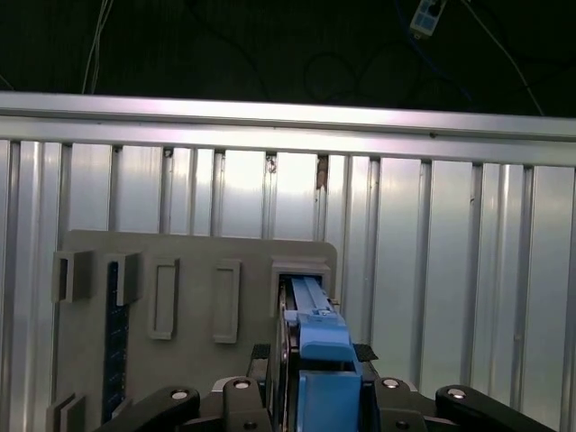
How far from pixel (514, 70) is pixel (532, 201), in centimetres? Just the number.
107.6
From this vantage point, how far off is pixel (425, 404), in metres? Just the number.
0.120
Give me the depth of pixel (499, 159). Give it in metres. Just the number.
0.274
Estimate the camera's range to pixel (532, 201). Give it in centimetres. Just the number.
27.6
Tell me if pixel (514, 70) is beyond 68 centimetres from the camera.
Yes.
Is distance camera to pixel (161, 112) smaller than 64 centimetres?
Yes.
